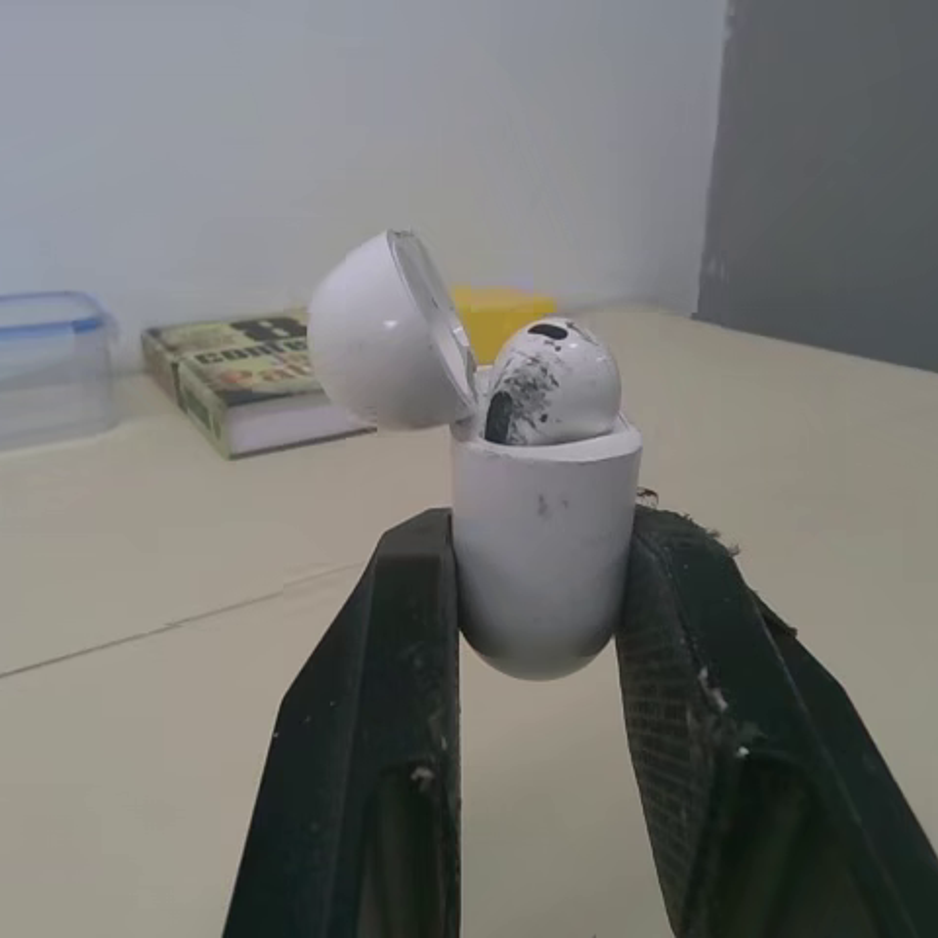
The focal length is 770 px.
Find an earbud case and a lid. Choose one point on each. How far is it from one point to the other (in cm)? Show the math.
Earbud case: pixel (544, 538), depth ≈ 7.7 cm
Lid: pixel (378, 333), depth ≈ 7.2 cm
Difference in the image plane ≈ 2.5 cm
Depth difference = 7.7 − 7.2 = 0.5 cm
Total distance = √(difference in the image plane² + depth difference²) = √(2.5² + 0.5²) = 2.5 cm
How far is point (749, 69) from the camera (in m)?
0.807
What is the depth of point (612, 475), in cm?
7.7
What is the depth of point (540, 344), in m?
0.079
